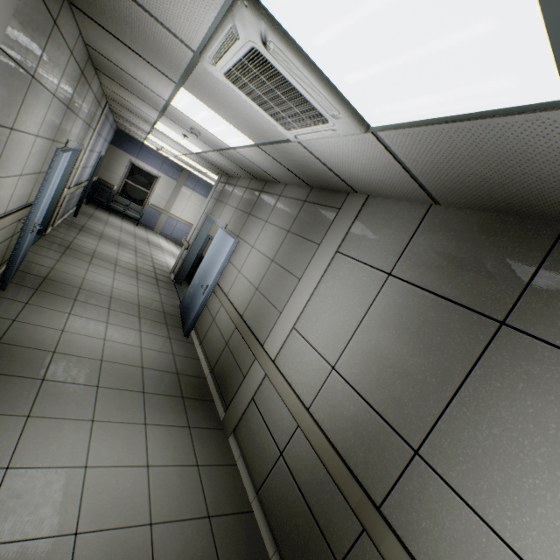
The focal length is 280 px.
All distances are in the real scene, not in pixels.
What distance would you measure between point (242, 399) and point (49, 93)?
3988 millimetres

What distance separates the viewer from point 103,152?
10.2 metres

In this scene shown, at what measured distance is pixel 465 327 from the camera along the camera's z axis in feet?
6.22

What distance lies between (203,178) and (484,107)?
41.2ft

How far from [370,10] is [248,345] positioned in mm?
3373

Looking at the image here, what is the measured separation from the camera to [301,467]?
249cm

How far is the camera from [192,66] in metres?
2.33

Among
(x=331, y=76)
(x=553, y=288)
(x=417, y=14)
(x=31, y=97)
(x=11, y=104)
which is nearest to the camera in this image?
(x=417, y=14)

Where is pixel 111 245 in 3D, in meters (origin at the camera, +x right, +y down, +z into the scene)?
(-4.86, -1.00, 8.08)

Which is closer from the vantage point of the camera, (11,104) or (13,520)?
(13,520)

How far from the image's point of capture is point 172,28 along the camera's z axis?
75.1 inches

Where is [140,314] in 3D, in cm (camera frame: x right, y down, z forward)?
(-258, 64, 517)

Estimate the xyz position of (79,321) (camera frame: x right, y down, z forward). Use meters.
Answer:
(-2.90, 0.60, 4.04)

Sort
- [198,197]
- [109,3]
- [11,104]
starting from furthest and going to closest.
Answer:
[198,197]
[11,104]
[109,3]

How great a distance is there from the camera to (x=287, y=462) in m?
2.63

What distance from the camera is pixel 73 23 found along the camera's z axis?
2.72 metres

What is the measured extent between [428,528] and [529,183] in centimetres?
205

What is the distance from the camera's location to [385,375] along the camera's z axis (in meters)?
2.20

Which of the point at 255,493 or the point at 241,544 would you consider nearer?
the point at 241,544

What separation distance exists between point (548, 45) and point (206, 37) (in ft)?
6.02

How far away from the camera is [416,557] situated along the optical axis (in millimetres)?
1661

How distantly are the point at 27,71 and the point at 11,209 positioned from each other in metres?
1.87

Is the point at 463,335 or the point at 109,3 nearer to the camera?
the point at 463,335
